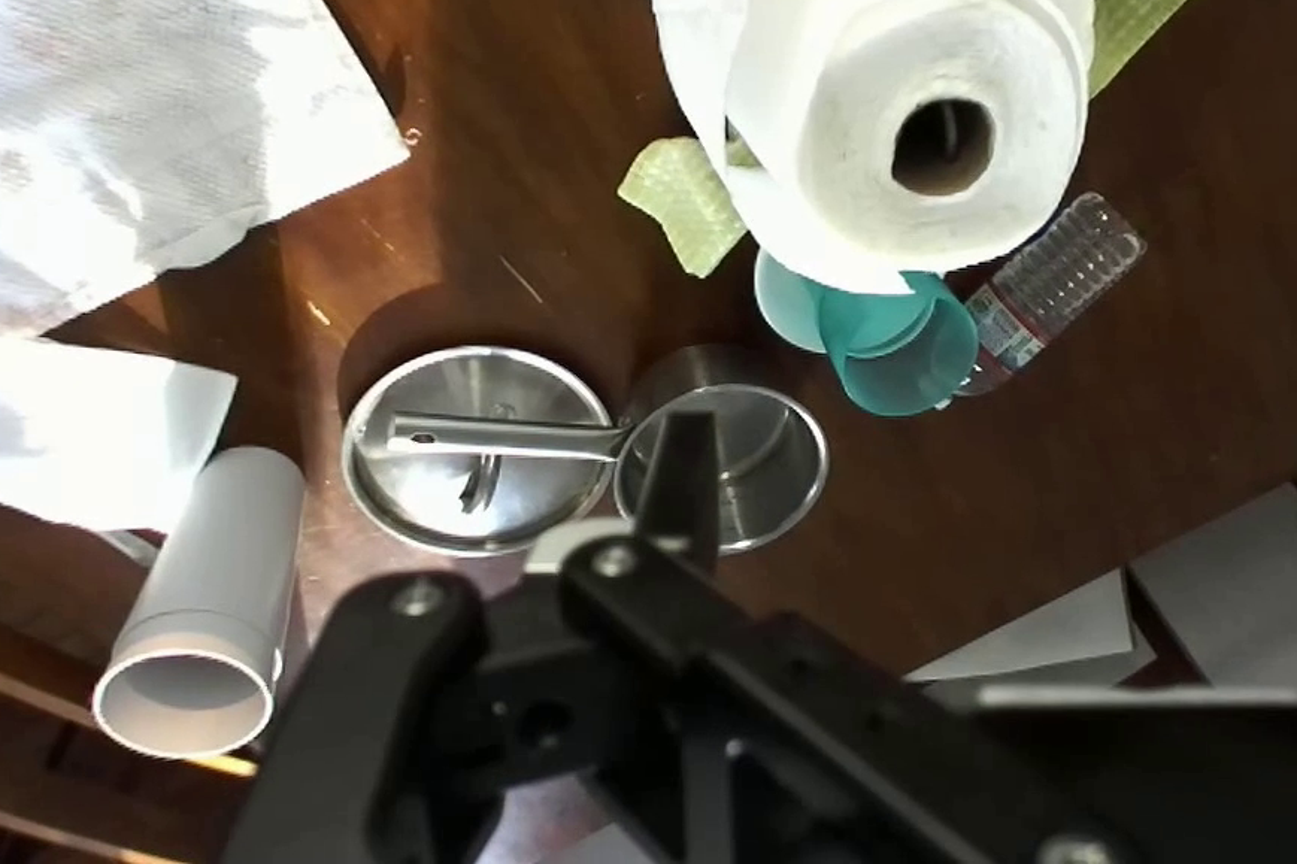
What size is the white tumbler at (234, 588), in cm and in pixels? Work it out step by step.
Physical size ≈ 20.0 cm
Opposite edges: (158, 756), (292, 462)
Size in pixels = √((292 - 158)² + (756 - 462)²) = 323 px
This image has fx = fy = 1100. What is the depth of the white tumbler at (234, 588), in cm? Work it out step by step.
Depth = focal length · physical size / size in pixels = 1100 · 20.0 / 323 = 68.1 cm
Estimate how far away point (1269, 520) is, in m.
1.418
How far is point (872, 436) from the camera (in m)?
0.889
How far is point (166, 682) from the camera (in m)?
0.642
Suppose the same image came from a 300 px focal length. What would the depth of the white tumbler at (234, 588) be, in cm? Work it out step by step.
Depth = focal length · physical size / size in pixels = 300 · 20.0 / 323 = 18.6 cm
